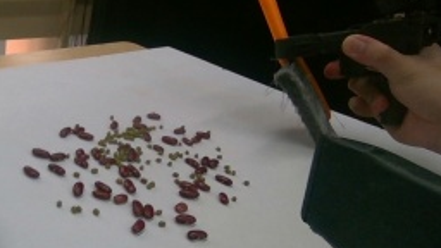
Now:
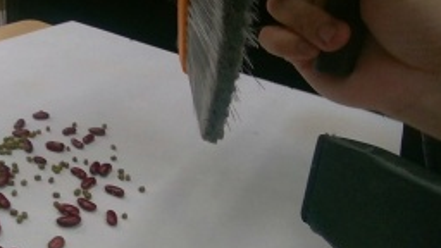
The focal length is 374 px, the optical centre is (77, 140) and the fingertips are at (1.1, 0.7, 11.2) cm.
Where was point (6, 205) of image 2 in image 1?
[137, 175]
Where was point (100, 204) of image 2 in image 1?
[213, 187]
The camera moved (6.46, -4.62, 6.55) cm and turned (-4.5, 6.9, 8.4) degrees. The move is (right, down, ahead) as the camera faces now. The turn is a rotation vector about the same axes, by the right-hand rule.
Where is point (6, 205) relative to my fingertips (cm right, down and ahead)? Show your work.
In image 1: (137, 175)
Lens distortion: small
Corrected for the turn = (137, 175) rotated by (4.5, -6.9, -8.4) degrees = (94, 140)
Shift in x = 94 - 6 = 88 px
Pixels from centre = 94 - 77 = 17 px
Depth = (focal length × move right - pixels from centre × move ahead) / shift = (374 × 6.46 - 17 × 6.55) / 88 = (2416.04 - 111.35) / 88 = 2304.69 / 88 = 26.2 cm
Right of the camera = (x - centre x) × depth / focal length = (6 - 77) × 26.2 / 374 = -5.0 cm
Down from the camera = (y - centre y) × depth / focal length = (205 - 140) × 26.2 / 374 = 4.6 cm
From the fingertips = (right, down, depth) - fingertips = (-5.0, 4.6, 26.2) - (1.1, 0.7, 11.2) = (-6.1, 3.9, 15.0) cm
If I closed now, would that point be between the fingertips? no
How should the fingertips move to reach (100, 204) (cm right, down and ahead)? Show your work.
In image 1: (213, 187)
Lens distortion: small
Corrected for the turn = (213, 187) rotated by (4.5, -6.9, -8.4) degrees = (167, 140)
Shift in x = 167 - 100 = 67 px
Pixels from centre = 167 - 77 = 90 px
Depth = (focal length × move right - pixels from centre × move ahead) / shift = (374 × 6.46 - 90 × 6.55) / 67 = (2416.04 - 589.5) / 67 = 1826.54 / 67 = 27.3 cm
Right of the camera = (x - centre x) × depth / focal length = (100 - 77) × 27.3 / 374 = 1.7 cm
Down from the camera = (y - centre y) × depth / focal length = (204 - 140) × 27.3 / 374 = 4.7 cm
From the fingertips = (right, down, depth) - fingertips = (1.7, 4.7, 27.3) - (1.1, 0.7, 11.2) = (0.6, 4.0, 16.1) cm
If I closed now, would that point be between the fingertips? no
